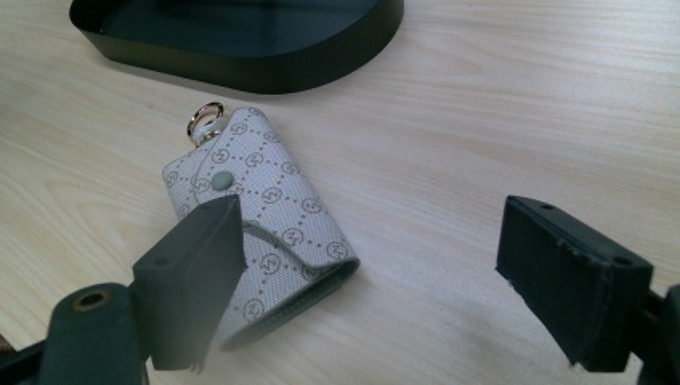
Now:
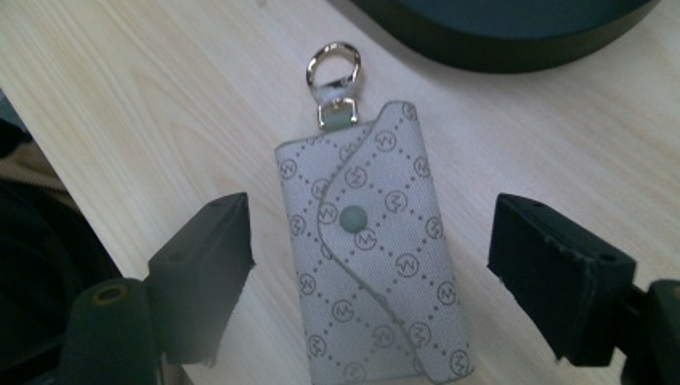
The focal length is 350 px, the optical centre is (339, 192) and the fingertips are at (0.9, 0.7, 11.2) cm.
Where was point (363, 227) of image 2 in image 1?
[231, 184]
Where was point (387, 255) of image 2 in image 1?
[254, 194]
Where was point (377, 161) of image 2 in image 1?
[235, 141]
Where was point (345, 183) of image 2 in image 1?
[213, 162]
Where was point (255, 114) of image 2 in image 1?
[150, 171]
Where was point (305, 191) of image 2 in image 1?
[186, 186]
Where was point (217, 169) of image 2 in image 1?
[120, 221]
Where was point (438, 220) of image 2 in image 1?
[293, 164]
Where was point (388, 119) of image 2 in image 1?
[239, 116]
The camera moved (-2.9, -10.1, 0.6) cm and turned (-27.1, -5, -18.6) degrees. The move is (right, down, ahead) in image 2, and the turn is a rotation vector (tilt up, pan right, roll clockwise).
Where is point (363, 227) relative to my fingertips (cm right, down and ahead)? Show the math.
In image 1: (231, 184)
Lens distortion: small
Without the rotation = (231, 184) rotated by (27.1, 5, 18.6) degrees = (288, -28)
Disparity in y = -28 - 227 = -255 px
Pixels from centre = -28 - 192 = -220 px
Depth = (focal length * move down - pixels from centre * move ahead) / disparity = (350 * (-10.1) - (-220) * 0.6) / (-255) = (-3535 - (-132)) / (-255) = -3403 / (-255) = 13.3 cm
Right of the camera = (x - centre x) * depth / focal length = (363 - 339) * 13.3 / 350 = 0.9 cm
Down from the camera = (y - centre y) * depth / focal length = (227 - 192) * 13.3 / 350 = 1.3 cm
Offset = (right, down, depth) - fingertips = (0.9, 1.3, 13.3) - (0.9, 0.7, 11.2) = (0.0, 0.6, 2.1) cm
Is that point where the fingertips would close? no
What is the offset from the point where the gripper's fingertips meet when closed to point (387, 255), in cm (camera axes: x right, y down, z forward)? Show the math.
In image 1: (254, 194)
Lens distortion: small
Without the rotation = (254, 194) rotated by (27.1, 5, 18.6) degrees = (310, -7)
Disparity in y = -7 - 255 = -262 px
Pixels from centre = -7 - 192 = -199 px
Depth = (focal length * move down - pixels from centre * move ahead) / disparity = (350 * (-10.1) - (-199) * 0.6) / (-262) = (-3535 - (-119.4)) / (-262) = -3415.6 / (-262) = 13.0 cm
Right of the camera = (x - centre x) * depth / focal length = (387 - 339) * 13.0 / 350 = 1.8 cm
Down from the camera = (y - centre y) * depth / focal length = (255 - 192) * 13.0 / 350 = 2.3 cm
Offset = (right, down, depth) - fingertips = (1.8, 2.3, 13.0) - (0.9, 0.7, 11.2) = (0.9, 1.6, 1.8) cm
Is that point where the fingertips would close? no
